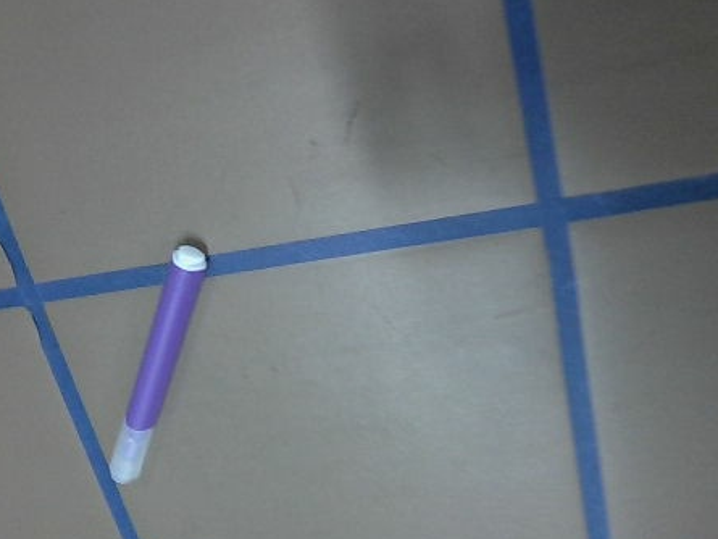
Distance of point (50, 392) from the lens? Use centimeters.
approx. 36.8 cm

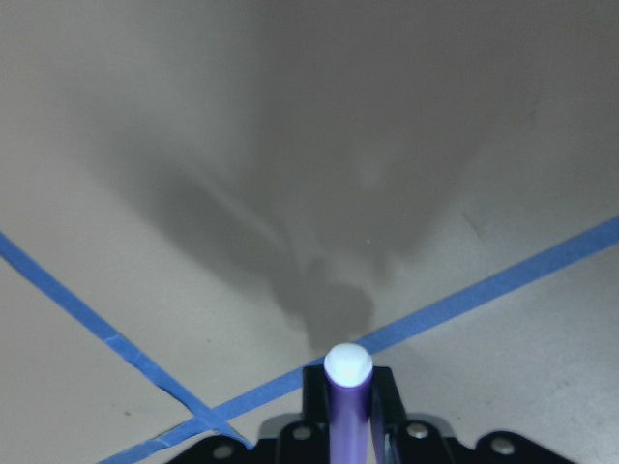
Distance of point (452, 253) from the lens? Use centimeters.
approx. 15.1 cm

